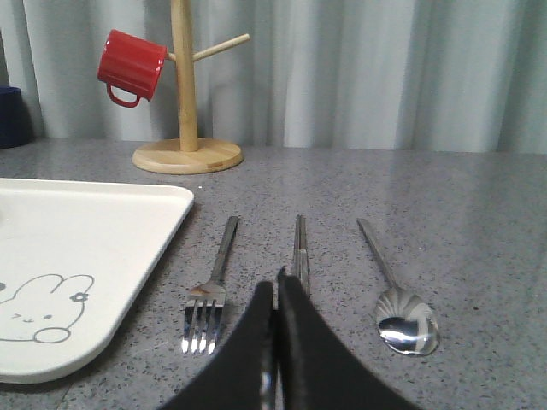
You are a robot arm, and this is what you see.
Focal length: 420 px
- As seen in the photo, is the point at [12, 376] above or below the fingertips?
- below
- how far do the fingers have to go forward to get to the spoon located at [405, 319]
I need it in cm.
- 12.2 cm
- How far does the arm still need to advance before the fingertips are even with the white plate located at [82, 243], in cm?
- 21.8 cm
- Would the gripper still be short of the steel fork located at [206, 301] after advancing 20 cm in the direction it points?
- nope
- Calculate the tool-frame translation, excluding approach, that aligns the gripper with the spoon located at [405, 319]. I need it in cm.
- 8.0 cm right, 9.4 cm down
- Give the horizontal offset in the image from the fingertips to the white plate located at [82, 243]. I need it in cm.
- 16.2 cm left
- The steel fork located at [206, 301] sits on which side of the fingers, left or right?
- left
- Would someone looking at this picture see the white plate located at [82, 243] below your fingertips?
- nope
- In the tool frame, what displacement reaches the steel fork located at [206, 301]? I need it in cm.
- 4.4 cm left, 8.2 cm down, 12.3 cm forward
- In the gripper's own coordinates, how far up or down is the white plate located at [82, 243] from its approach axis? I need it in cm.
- 9.1 cm down
